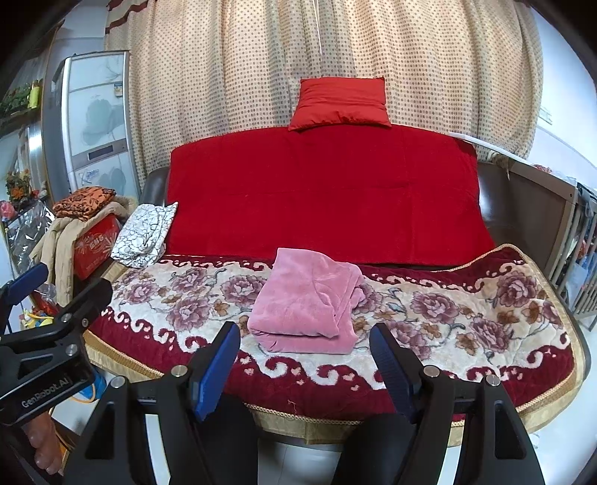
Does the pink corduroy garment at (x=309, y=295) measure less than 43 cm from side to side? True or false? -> True
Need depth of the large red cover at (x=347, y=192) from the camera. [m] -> I'd say 0.762 m.
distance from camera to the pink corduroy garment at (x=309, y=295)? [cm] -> Close to 45.5 cm.
